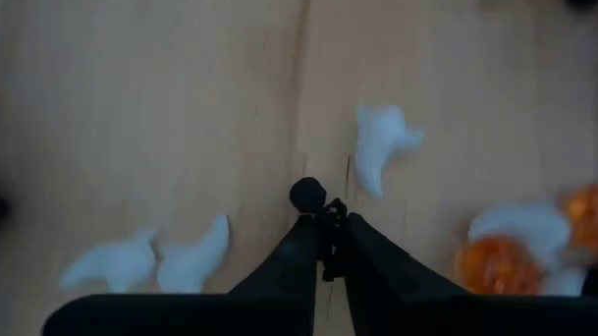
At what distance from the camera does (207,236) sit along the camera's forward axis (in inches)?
4.61

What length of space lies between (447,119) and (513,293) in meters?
0.06

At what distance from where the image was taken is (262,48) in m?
0.13

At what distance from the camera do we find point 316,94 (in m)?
0.13

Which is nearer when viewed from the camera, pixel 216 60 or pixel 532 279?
pixel 532 279

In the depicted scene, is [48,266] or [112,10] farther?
[112,10]

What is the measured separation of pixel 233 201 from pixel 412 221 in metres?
0.07

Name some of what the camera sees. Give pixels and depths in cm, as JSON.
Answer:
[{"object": "small black trinket", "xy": [309, 196], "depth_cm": 10.6}]

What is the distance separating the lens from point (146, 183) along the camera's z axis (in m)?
0.12

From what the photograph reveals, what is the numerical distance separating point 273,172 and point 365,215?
0.04 m

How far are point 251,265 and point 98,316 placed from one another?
3.20 inches

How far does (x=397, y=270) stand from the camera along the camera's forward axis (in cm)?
6.8

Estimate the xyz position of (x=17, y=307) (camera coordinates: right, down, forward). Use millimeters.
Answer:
(-102, 50, 113)

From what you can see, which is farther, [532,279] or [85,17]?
[85,17]

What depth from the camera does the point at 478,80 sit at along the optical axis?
0.13m

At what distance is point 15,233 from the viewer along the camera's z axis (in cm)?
11.9

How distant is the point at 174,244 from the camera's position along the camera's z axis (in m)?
0.12

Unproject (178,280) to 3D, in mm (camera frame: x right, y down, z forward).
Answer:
(-42, 39, 111)
